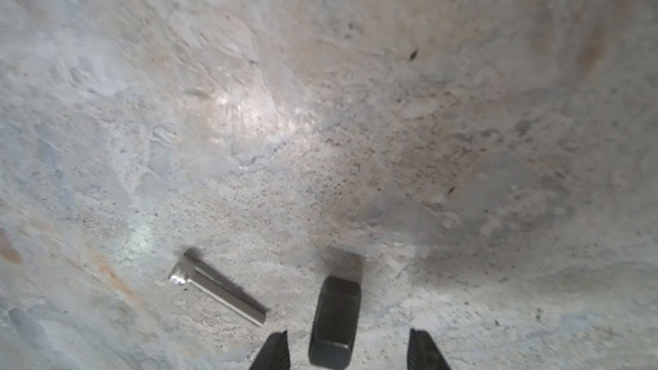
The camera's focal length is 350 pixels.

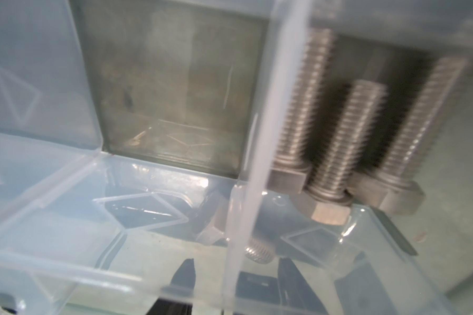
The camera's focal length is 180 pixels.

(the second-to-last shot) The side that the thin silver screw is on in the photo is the left.
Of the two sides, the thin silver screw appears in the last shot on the right.
